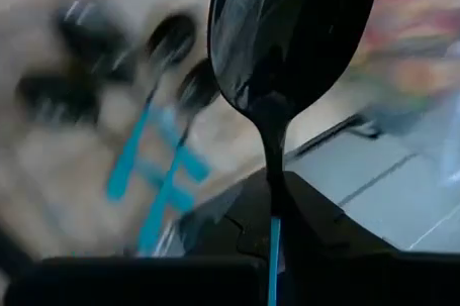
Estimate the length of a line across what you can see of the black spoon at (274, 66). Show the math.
Real size ≈ 4.4 cm
Endpoints: (208, 48), (334, 83)
Size in the image = √((334 - 208)² + (83 - 48)²) = 131 px
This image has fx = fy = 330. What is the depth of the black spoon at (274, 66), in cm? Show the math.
Depth = focal length × real size / size in the image = 330 × 4.4 / 131 = 11.1 cm
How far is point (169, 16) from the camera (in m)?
0.239
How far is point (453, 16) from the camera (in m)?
0.276
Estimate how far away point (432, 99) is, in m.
0.284
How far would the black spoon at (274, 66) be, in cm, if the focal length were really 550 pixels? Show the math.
Depth = focal length × real size / size in the image = 550 × 4.4 / 131 = 18.5 cm
